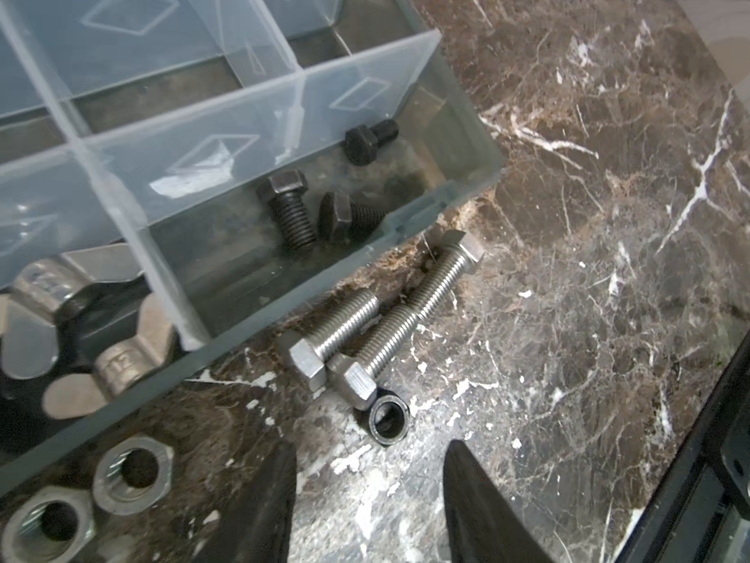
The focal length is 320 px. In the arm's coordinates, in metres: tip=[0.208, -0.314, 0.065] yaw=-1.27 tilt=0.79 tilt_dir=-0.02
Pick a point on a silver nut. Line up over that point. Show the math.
Silver nut: pixel (48, 530)
Going straight down, the gripper lands at: (327, 431)
Gap right in the image ≈ -0.098 m
Gap up in the image ≈ -0.025 m
Image right, in the arm's axes = (cos(yaw), sin(yaw)) = (cos(-1.27), sin(-1.27)) = (0.296, -0.955)
Image up, in the arm's axes = (-sin(yaw), cos(yaw)) = (0.955, 0.296)
Move = gap right × image right + gap up × image up = -0.098 × (0.296, -0.955) + (-0.025) × (0.955, 0.296) = (-0.053, 0.086) m
Goal = tip + move = (0.208, -0.314) + (-0.053, 0.086) = (0.155, -0.228) m
Distance to move = √((-0.053)² + 0.086²) = 0.101 m
Lined up to begin with (within 0.02 m)? 0.101 ≥ 0.02, so no
